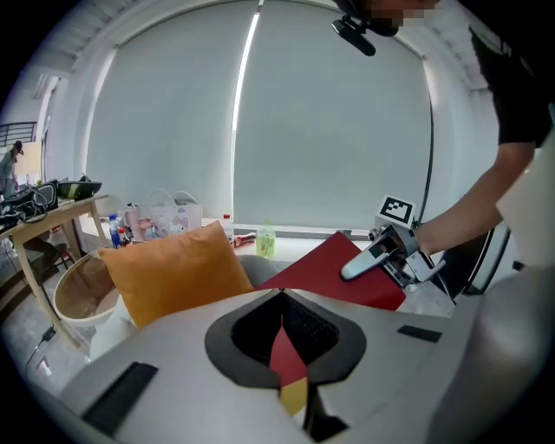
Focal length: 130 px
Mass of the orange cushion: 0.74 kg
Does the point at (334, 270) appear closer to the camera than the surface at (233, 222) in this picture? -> yes
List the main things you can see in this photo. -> An orange cushion, a red cushion-like object, a round bin, bottles, a wooden table, window blinds and a person's arm holding a gripper device are in view.
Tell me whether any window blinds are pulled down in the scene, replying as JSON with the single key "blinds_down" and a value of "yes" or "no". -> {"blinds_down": "yes"}
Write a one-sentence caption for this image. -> A gripper's wide-angle view of a bright room where a person reaches in with a handheld device.
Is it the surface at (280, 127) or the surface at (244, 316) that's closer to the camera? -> the surface at (244, 316)
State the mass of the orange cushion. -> 0.74 kg
